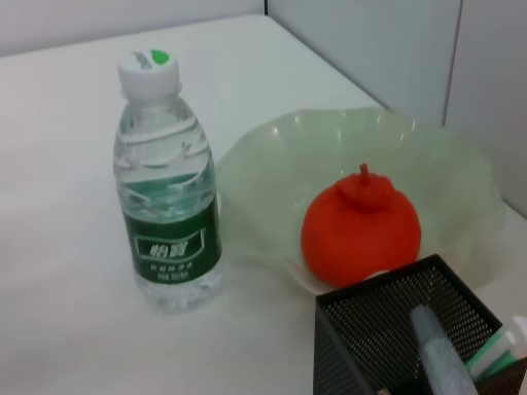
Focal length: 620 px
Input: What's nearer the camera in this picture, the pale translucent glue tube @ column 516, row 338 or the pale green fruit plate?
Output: the pale translucent glue tube
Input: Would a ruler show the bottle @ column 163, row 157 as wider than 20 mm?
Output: yes
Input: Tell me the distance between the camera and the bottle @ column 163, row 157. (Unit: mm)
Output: 366 mm
